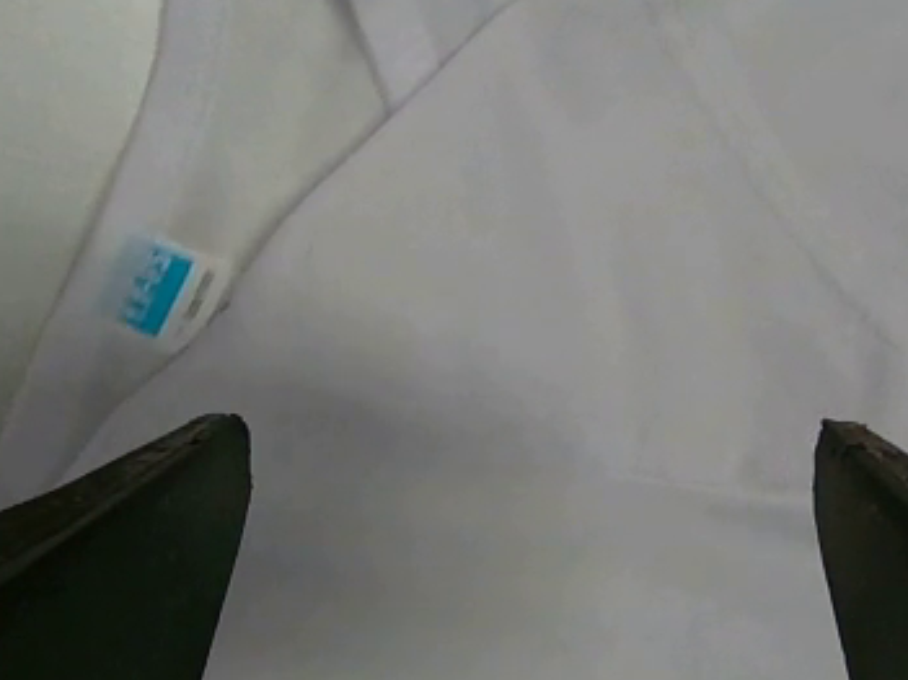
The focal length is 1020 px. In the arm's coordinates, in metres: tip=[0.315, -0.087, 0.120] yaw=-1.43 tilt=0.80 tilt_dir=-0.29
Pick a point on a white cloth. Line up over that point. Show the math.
White cloth: pixel (666, 99)
Where the gripper would land: (368, 321)
Gap right in the picture ≈ 0.079 m
Gap up in the picture ≈ 0.054 m
Picture right, in the arm's axes = (cos(yaw), sin(yaw)) = (cos(-1.43), sin(-1.43)) = (0.140, -0.990)
Picture up, in the arm's axes = (-sin(yaw), cos(yaw)) = (0.990, 0.140)
Move = gap right × picture right + gap up × picture up = 0.079 × (0.140, -0.990) + 0.054 × (0.990, 0.140) = (0.065, -0.071) m
Target = tip + move = (0.315, -0.087) + (0.065, -0.071) = (0.380, -0.158) m
Distance to move = √(0.065² + (-0.071)²) = 0.096 m
Lined up before moving (within 0.02 m)? 0.096 ≥ 0.02, so no
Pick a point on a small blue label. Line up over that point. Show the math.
Small blue label: pixel (159, 280)
Where the gripper would land: (368, 321)
Gap right in the picture ≈ -0.048 m
Gap up in the picture ≈ 0.013 m
Picture right, in the arm's axes = (cos(yaw), sin(yaw)) = (cos(-1.43), sin(-1.43)) = (0.140, -0.990)
Picture up, in the arm's axes = (-sin(yaw), cos(yaw)) = (0.990, 0.140)
Move = gap right × picture right + gap up × picture up = -0.048 × (0.140, -0.990) + 0.013 × (0.990, 0.140) = (0.006, 0.049) m
Target = tip + move = (0.315, -0.087) + (0.006, 0.049) = (0.321, -0.038) m
Distance to move = √(0.006² + 0.049²) = 0.049 m
Lined up before moving (within 0.02 m)? 0.049 ≥ 0.02, so no
